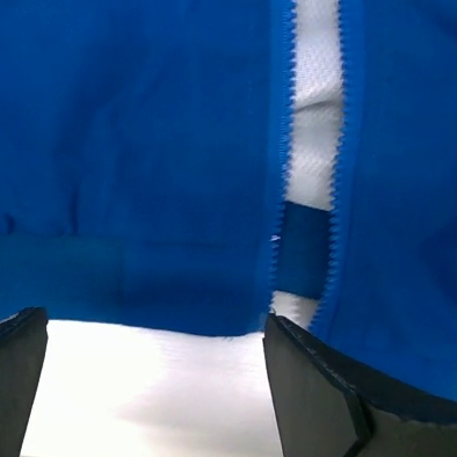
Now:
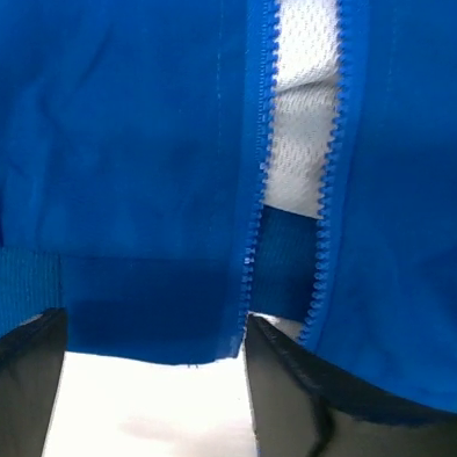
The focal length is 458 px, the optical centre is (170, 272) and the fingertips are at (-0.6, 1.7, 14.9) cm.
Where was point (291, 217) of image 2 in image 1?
[308, 210]
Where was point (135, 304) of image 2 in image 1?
[180, 282]
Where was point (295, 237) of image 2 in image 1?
[312, 226]
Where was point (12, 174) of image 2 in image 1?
[85, 175]
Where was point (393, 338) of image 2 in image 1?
[397, 312]
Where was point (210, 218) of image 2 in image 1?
[242, 211]
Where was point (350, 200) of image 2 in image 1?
[356, 194]
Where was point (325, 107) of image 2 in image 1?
[333, 121]
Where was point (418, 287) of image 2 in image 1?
[415, 267]
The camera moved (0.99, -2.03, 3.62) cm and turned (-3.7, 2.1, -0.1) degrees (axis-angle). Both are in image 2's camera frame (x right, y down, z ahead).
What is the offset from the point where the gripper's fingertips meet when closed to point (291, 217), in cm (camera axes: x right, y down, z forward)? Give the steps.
Match in image 1: (308, 210)
Lens distortion: small
Corrected for the turn = (308, 210) rotated by (3.7, -2.1, 0.1) degrees = (291, 181)
Shift in y = 181 - 217 = -36 px
Pixels from centre = 181 - 272 = -91 px
Depth = (focal length · move down - pixels from centre · move ahead) / shift = (458 · (-2.03) - (-91) · 3.62) / (-36) = (-929.74 - (-329.42)) / (-36) = -600.32 / (-36) = 16.7 cm
Right of the camera = (x - centre x) · depth / focal length = (291 - 170) · 16.7 / 458 = 4.4 cm
Down from the camera = (y - centre y) · depth / focal length = (217 - 272) · 16.7 / 458 = -2.0 cm
Offset = (right, down, depth) - fingertips = (4.4, -2.0, 16.7) - (-0.6, 1.7, 14.9) = (5.0, -3.7, 1.8) cm
Between the fingers? no
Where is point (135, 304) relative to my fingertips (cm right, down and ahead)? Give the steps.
Match in image 1: (180, 282)
Lens distortion: small
Corrected for the turn = (180, 282) rotated by (3.7, -2.1, 0.1) degrees = (163, 252)
Shift in y = 252 - 304 = -52 px
Pixels from centre = 252 - 272 = -20 px
Depth = (focal length · move down - pixels from centre · move ahead) / shift = (458 · (-2.03) - (-20) · 3.62) / (-52) = (-929.74 - (-72.4)) / (-52) = -857.34 / (-52) = 16.5 cm
Right of the camera = (x - centre x) · depth / focal length = (135 - 170) · 16.5 / 458 = -1.3 cm
Down from the camera = (y - centre y) · depth / focal length = (304 - 272) · 16.5 / 458 = 1.2 cm
Offset = (right, down, depth) - fingertips = (-1.3, 1.2, 16.5) - (-0.6, 1.7, 14.9) = (-0.7, -0.5, 1.6) cm
Between the fingers? maybe
